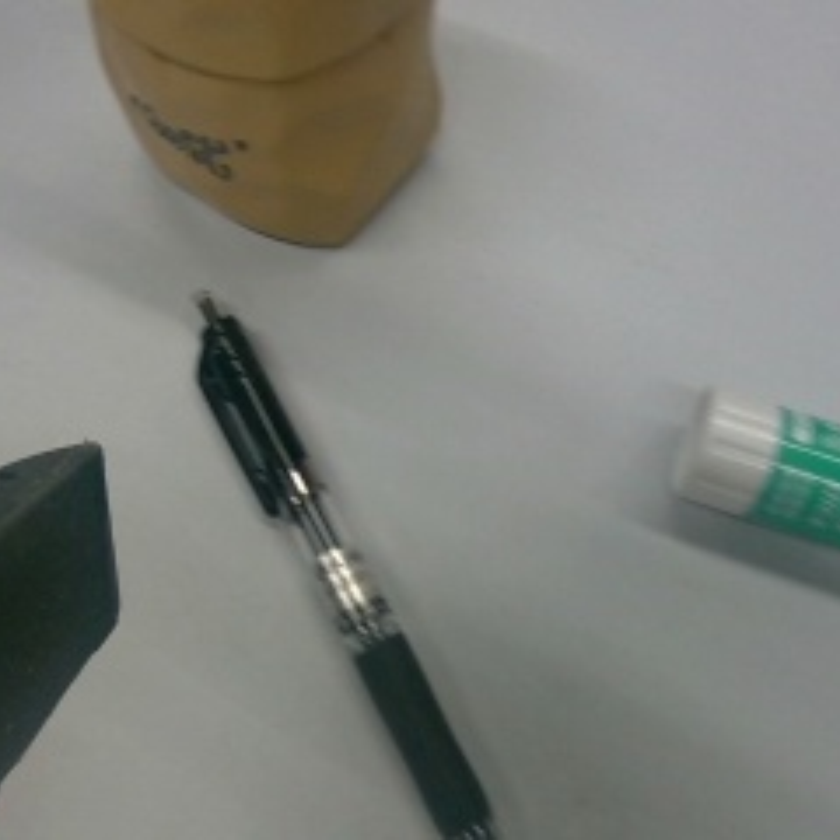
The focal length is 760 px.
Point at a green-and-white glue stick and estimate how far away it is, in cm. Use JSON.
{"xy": [771, 460], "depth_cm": 14.8}
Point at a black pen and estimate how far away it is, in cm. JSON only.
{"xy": [327, 547], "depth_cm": 16.1}
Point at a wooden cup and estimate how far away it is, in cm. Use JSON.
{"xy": [271, 106], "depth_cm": 15.6}
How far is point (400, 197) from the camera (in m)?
0.208
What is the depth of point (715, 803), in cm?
14.5
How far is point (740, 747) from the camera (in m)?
0.149
